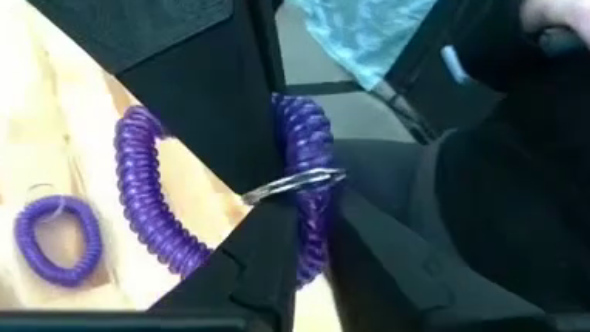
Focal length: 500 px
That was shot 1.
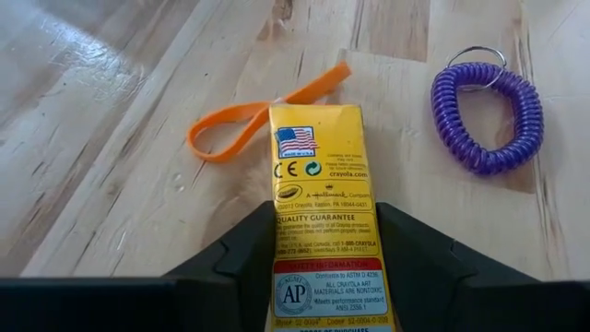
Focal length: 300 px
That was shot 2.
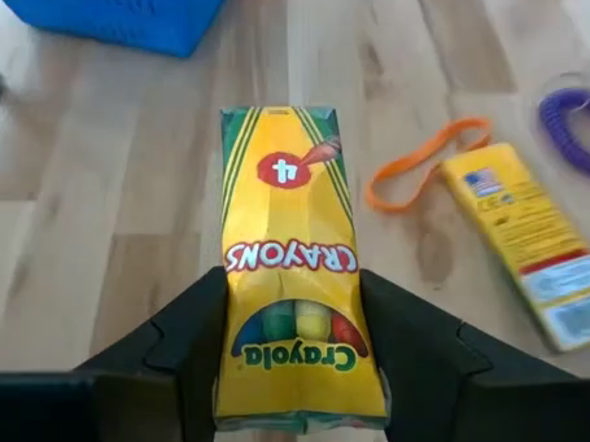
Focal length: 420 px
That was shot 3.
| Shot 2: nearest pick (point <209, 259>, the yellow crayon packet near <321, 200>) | point <209, 259> |
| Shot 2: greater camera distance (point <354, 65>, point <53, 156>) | point <354, 65> |
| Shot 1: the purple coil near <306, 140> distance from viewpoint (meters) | 0.1 |
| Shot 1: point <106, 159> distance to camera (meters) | 0.3 |
